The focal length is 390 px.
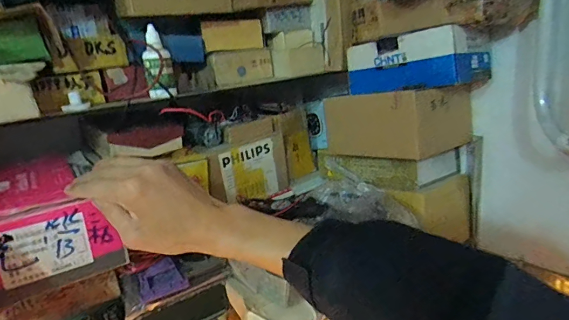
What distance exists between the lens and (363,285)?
345mm

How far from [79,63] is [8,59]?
0.267 feet

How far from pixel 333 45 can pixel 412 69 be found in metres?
0.160

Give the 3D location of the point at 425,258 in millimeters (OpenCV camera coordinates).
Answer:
(124, 86, 339)

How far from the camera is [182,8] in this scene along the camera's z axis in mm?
532

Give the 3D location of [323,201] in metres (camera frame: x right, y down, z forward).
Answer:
(0.059, 0.062, 0.582)

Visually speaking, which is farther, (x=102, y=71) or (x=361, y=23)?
(x=361, y=23)

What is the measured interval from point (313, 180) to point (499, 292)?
1.452 feet

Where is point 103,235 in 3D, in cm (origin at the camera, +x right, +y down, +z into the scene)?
(-19.9, 8.3, 44.2)

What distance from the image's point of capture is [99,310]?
52.5cm

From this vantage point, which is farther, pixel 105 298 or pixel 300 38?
pixel 300 38

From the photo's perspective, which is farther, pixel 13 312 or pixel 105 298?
pixel 105 298

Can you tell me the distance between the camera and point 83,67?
51.9cm

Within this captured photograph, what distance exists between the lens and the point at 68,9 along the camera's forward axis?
1.734 ft

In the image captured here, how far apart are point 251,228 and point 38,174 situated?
0.283 metres

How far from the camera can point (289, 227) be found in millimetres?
387

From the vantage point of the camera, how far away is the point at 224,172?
62.7cm

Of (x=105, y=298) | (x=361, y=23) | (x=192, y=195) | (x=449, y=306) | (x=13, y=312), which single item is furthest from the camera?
(x=361, y=23)

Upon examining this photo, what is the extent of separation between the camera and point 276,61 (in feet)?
2.205

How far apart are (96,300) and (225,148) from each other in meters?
0.270

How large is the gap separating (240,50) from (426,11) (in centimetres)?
28.6

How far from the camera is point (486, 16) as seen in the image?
0.461 m

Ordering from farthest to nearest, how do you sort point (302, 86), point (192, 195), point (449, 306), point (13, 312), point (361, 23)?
1. point (302, 86)
2. point (361, 23)
3. point (13, 312)
4. point (192, 195)
5. point (449, 306)
